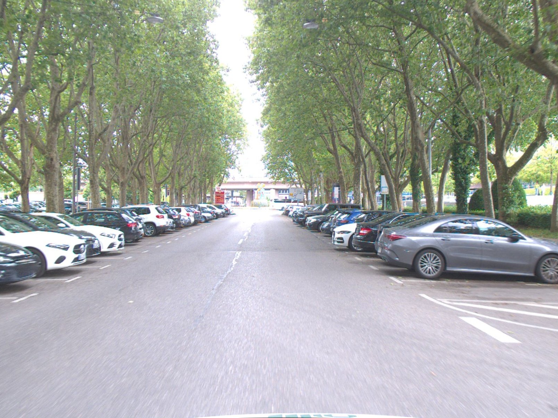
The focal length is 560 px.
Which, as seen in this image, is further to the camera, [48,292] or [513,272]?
[513,272]

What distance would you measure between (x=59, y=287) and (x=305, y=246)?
478 inches

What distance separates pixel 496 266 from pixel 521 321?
14.5 feet

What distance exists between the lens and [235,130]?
76.9m

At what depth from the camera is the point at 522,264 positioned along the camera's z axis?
12.6 m

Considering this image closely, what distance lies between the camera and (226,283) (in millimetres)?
11177

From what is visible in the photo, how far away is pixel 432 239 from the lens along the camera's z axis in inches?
497

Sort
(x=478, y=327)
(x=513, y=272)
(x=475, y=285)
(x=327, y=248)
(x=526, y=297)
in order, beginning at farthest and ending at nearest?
(x=327, y=248) → (x=513, y=272) → (x=475, y=285) → (x=526, y=297) → (x=478, y=327)

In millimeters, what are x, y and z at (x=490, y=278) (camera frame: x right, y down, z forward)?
(4908, 1529, 13013)

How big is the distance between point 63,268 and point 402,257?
768 cm

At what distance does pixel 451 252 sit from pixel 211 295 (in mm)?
5847

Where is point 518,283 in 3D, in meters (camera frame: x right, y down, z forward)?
(5.14, 1.51, 12.05)

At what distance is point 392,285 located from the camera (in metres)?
11.2

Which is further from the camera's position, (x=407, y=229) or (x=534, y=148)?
(x=534, y=148)

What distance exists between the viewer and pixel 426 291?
10499mm

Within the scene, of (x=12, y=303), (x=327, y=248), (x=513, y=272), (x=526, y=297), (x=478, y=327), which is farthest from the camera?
(x=327, y=248)

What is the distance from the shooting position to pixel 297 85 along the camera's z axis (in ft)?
132

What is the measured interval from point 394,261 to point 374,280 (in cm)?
118

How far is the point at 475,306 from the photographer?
29.2 feet

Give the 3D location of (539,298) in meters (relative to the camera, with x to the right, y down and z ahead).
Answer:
(4.63, 1.52, 9.99)

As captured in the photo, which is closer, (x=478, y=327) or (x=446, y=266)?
(x=478, y=327)

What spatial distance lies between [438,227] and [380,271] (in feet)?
5.80

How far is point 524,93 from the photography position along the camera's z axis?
30799mm
